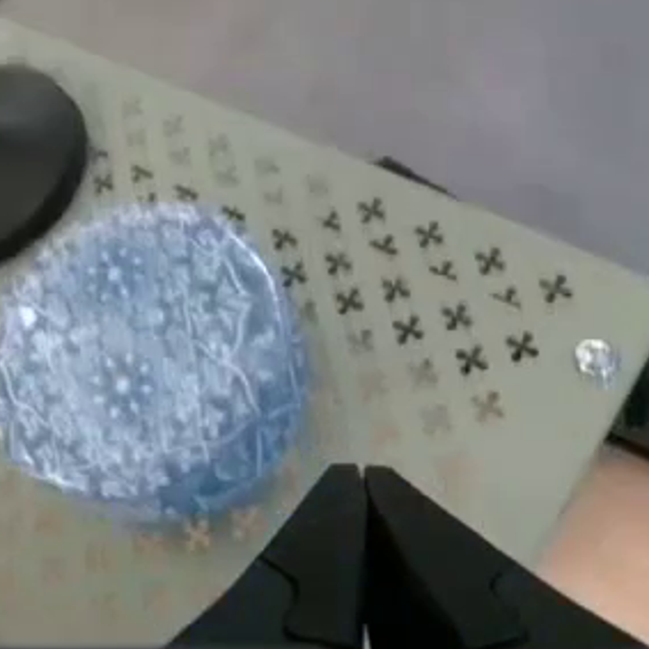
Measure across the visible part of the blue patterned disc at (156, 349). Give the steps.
Physical size ≈ 6.2 cm
Endpoints: (94, 499), (214, 214)
Apparent size = sqrt((214 - 94)^2 + (499 - 214)^2) = 309 px
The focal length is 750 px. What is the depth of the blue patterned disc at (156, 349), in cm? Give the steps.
Distance = focal length * physical size / apparent size = 750 * 6.2 / 309 = 15.0 cm
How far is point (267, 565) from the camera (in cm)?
7.3
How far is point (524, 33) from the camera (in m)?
1.400
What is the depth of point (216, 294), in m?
0.149
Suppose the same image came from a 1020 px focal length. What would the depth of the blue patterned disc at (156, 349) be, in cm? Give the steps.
Distance = focal length * physical size / apparent size = 1020 * 6.2 / 309 = 20.5 cm
